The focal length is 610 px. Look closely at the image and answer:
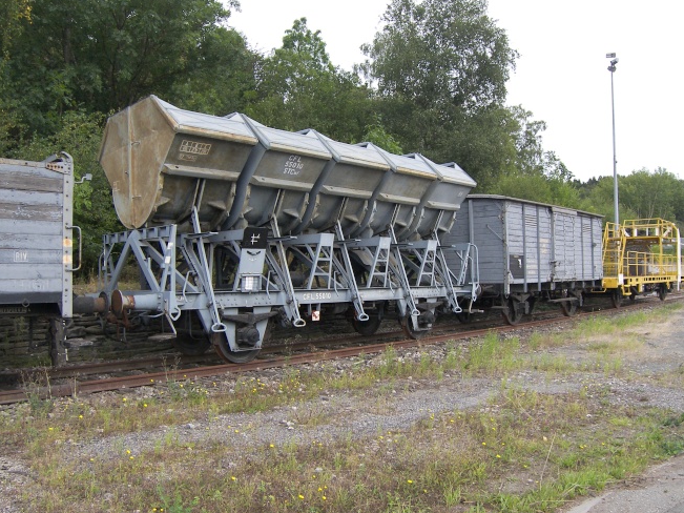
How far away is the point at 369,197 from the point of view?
40.8ft

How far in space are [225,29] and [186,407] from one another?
2192cm

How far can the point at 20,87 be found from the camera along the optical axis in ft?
63.3

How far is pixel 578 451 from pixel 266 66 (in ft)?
89.2

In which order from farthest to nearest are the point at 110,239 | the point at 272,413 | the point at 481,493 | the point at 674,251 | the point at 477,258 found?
the point at 674,251 → the point at 477,258 → the point at 110,239 → the point at 272,413 → the point at 481,493

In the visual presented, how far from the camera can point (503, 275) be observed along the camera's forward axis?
15.3 meters

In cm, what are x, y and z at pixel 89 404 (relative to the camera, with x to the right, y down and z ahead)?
(-301, 176, 727)

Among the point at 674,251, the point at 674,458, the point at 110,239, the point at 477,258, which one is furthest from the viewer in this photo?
the point at 674,251

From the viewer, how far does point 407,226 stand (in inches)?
546

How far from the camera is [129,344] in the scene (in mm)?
12135

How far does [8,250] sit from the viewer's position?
7.59 m

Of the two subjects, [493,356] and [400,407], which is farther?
[493,356]

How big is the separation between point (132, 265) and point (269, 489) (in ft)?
40.5

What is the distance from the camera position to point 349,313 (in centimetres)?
1375

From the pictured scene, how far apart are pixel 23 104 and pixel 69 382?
44.4ft

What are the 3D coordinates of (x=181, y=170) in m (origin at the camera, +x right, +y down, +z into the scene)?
(-2.45, -1.30, 9.40)

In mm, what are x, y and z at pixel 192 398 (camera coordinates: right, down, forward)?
(-1874, 1791, 7643)

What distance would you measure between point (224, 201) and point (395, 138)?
63.5ft

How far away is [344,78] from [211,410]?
25.8 meters

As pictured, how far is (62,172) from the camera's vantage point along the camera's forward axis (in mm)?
8034

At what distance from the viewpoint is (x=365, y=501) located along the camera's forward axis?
434 centimetres

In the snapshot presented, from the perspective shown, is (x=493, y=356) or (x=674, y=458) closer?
(x=674, y=458)

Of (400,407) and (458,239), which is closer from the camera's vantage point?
(400,407)
